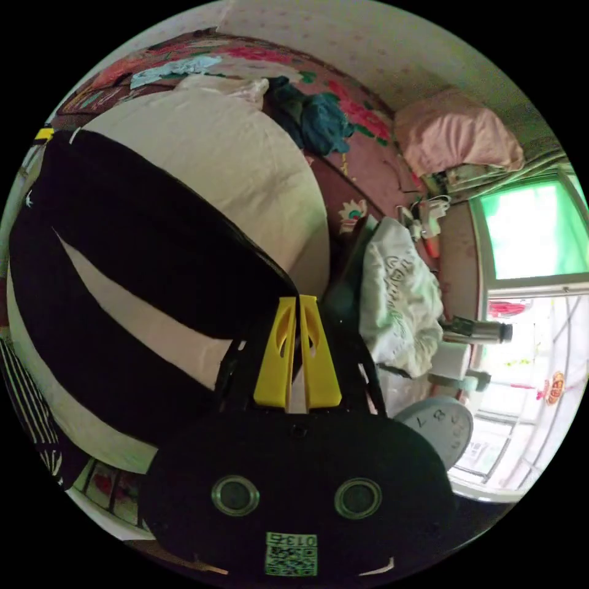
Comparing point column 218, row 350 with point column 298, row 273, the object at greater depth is point column 298, row 273.
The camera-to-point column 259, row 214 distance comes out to 34.2 centimetres.
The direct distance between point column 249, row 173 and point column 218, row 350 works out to 39.4 centimetres.
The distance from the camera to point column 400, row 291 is 32.8 centimetres.
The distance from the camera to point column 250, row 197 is 33.4 centimetres.
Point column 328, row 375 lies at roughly 6.8 centimetres from the camera.
